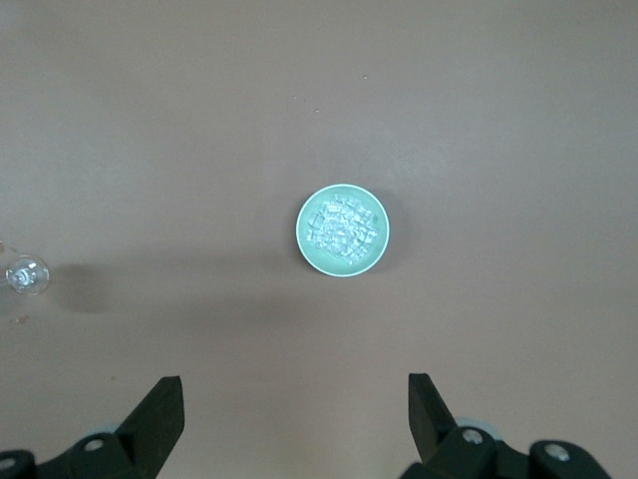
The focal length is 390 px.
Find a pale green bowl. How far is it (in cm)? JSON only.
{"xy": [331, 264], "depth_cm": 59.2}
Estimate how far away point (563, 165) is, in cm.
59.1
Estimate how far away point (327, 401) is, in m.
0.65
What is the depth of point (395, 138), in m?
0.60
